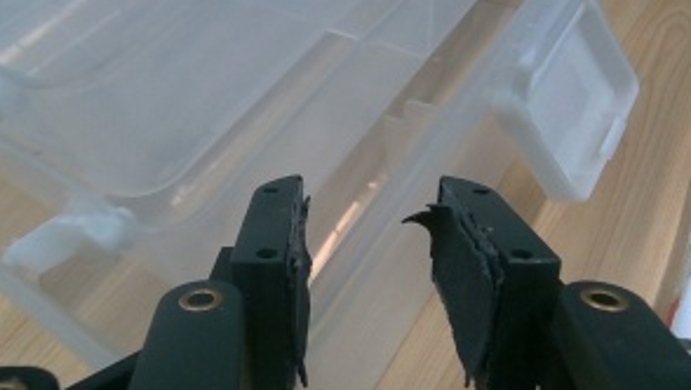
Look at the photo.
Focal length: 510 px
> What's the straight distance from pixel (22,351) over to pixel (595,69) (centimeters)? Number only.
26.1
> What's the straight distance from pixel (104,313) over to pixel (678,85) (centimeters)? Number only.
31.1
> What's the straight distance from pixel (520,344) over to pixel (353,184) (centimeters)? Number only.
18.0
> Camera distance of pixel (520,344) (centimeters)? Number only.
7.9
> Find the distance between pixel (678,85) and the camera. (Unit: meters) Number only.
0.278
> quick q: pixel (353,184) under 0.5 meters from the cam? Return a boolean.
True
